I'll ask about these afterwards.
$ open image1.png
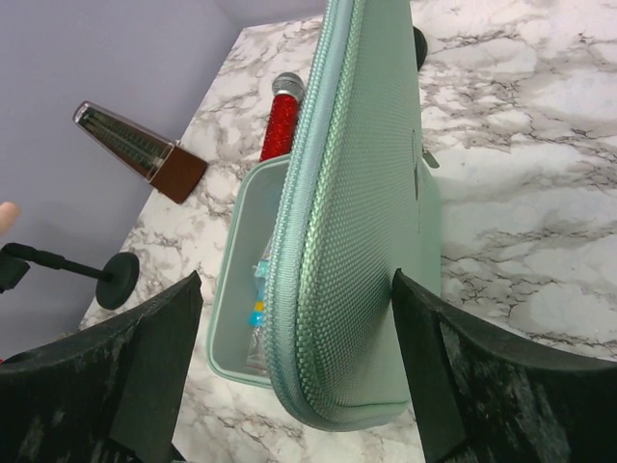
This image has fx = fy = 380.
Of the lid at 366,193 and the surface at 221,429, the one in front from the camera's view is the lid at 366,193.
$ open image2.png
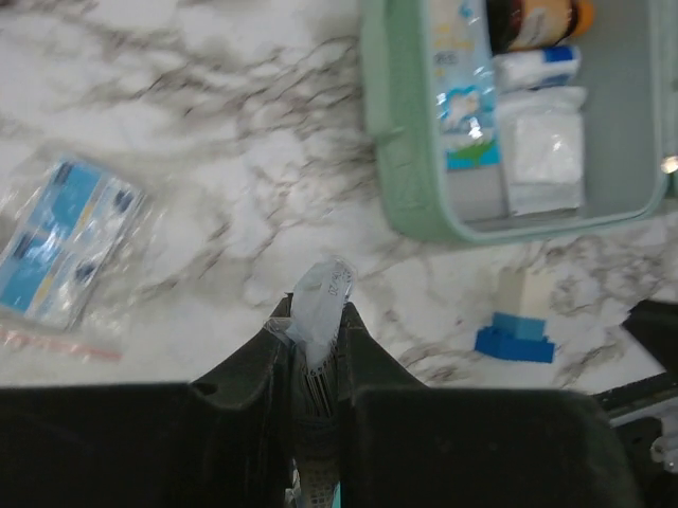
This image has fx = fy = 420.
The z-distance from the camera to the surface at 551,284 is 366 millimeters.
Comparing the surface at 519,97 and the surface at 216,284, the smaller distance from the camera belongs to the surface at 216,284.
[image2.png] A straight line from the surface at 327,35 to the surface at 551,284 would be 280 millimeters long.
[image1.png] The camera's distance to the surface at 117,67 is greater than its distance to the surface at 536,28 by 258 millimeters.
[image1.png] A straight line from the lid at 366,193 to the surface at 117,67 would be 730 millimeters long.
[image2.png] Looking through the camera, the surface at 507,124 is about 357 millimeters away.
